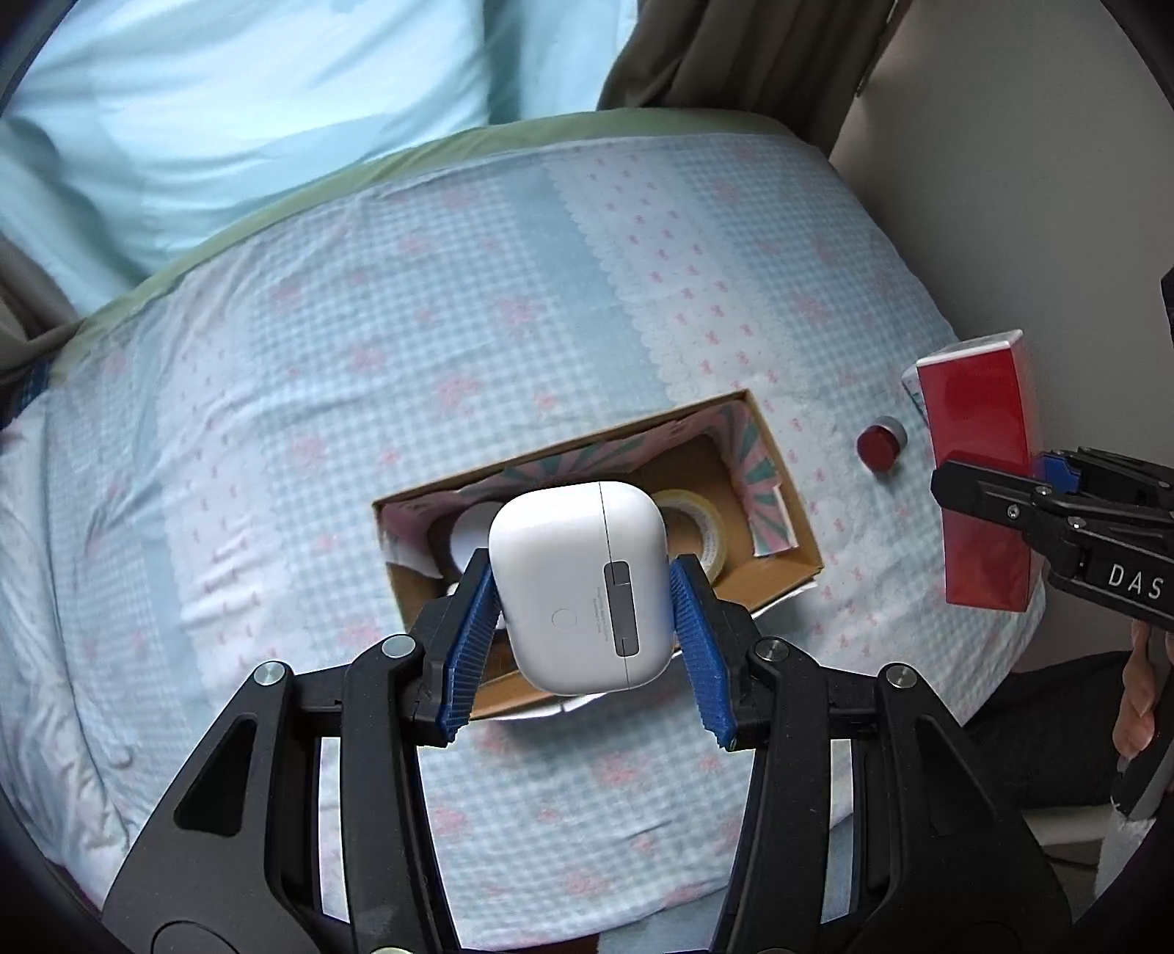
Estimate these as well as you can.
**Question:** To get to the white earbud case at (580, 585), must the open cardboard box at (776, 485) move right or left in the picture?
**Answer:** left

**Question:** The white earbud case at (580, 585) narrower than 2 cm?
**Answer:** Nope.

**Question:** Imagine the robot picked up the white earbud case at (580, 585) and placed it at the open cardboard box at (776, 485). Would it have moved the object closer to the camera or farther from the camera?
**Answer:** farther

